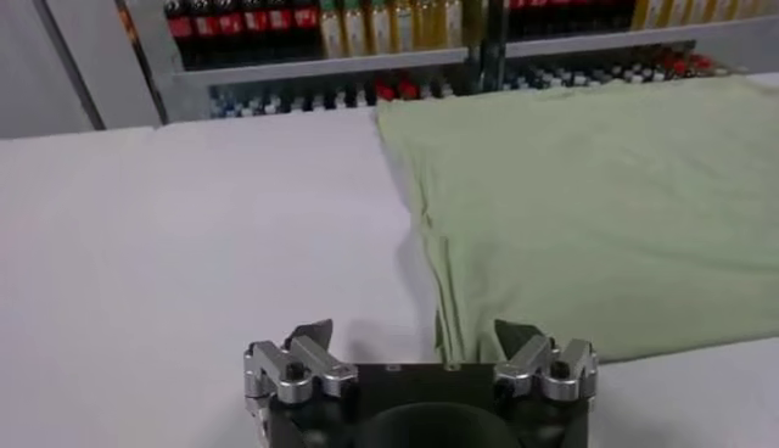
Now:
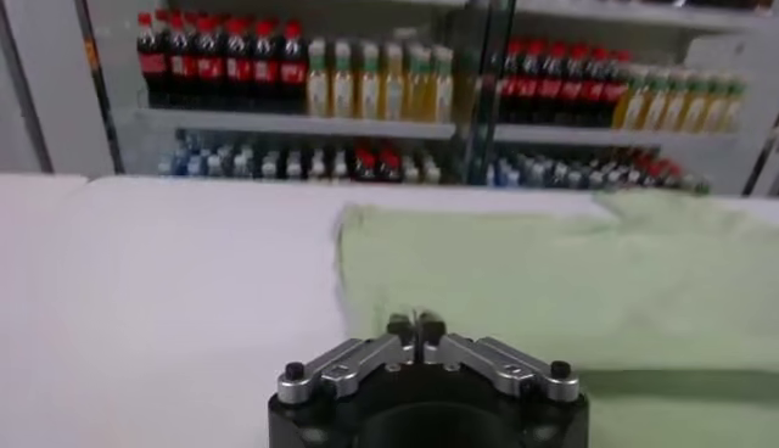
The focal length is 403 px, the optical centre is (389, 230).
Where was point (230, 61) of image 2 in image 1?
[247, 14]
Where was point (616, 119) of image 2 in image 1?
[637, 19]
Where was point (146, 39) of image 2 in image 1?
[171, 4]
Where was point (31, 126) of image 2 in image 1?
[85, 103]
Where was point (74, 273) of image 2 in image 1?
[165, 187]
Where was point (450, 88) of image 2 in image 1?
[459, 10]
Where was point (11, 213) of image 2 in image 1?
[110, 156]
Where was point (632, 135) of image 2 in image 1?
[656, 33]
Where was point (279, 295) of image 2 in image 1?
[307, 186]
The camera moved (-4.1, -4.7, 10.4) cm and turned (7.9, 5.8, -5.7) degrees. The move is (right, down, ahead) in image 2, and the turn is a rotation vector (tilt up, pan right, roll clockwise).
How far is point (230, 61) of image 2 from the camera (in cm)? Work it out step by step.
In image 1: (247, 14)
Lens distortion: small
With the camera's turn undone = (247, 14) rotated by (-7.9, -5.8, 5.7) degrees = (230, 60)
Disparity in y = 60 − 61 = -1 px, too small to triangulate
Depth by eye ≈ 105.7 cm
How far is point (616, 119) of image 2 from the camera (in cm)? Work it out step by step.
In image 1: (637, 19)
Lens distortion: small
With the camera's turn undone = (637, 19) rotated by (-7.9, -5.8, 5.7) degrees = (587, 115)
Disparity in x = 587 − 616 = -29 px
Pixels from centre = 587 − 389 = 198 px
Depth = (focal length × move right − pixels from centre × move ahead) ÷ disparity = (403 × (-4.1) − 198 × 10.4) ÷ (-29) = (-1652.3 − 2059.2) ÷ (-29) = -3711.5 ÷ (-29) = 128.0 cm
